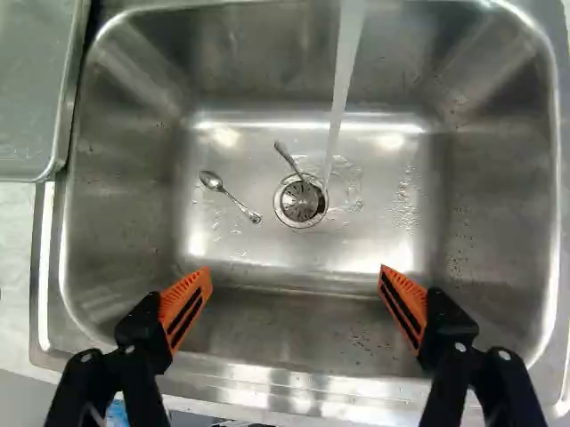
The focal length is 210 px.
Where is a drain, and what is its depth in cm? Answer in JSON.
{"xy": [299, 200], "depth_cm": 43.9}
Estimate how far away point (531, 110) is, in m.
0.220
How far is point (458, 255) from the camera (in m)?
0.326
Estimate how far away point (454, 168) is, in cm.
33.8
